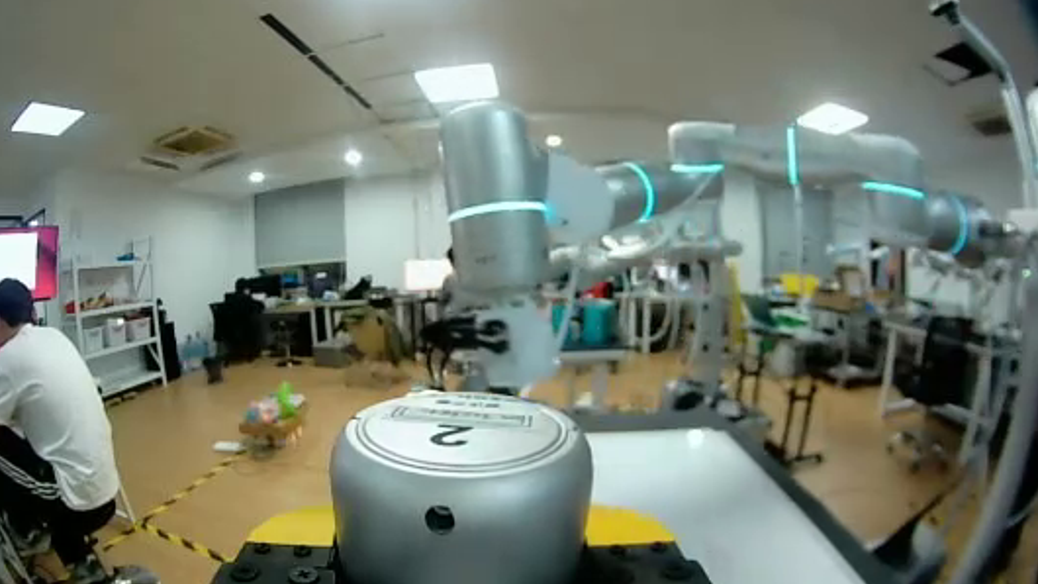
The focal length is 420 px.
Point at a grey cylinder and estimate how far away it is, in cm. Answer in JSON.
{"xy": [494, 167], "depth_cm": 36.8}
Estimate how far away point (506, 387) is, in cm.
40.1
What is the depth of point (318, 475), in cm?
212.5
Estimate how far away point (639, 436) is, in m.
0.712
